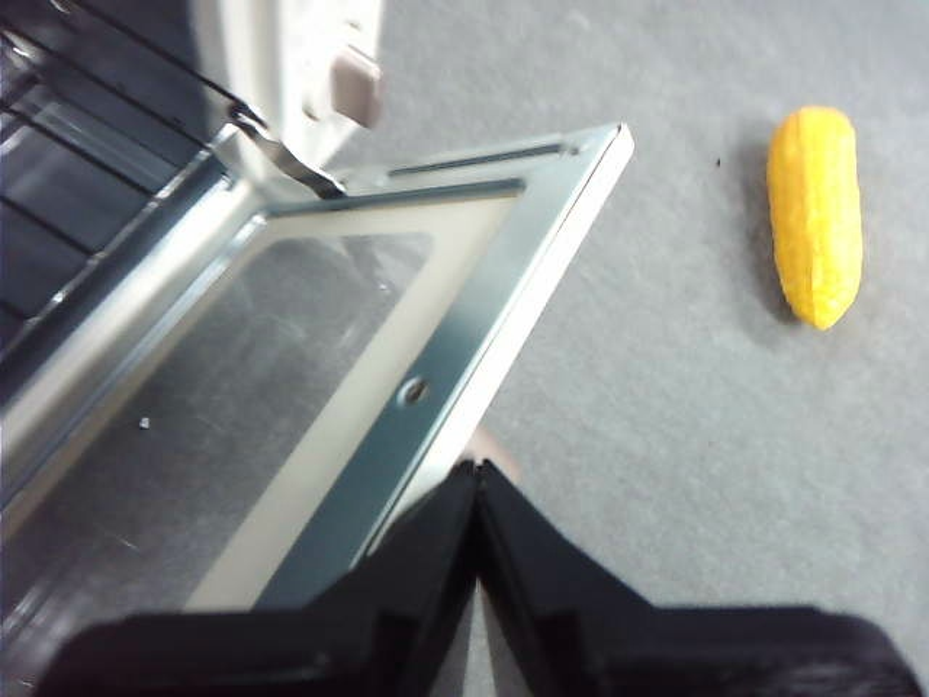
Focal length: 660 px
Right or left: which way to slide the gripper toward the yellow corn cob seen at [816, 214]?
Pretty sure it's right.
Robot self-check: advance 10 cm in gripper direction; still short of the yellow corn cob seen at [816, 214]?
Yes
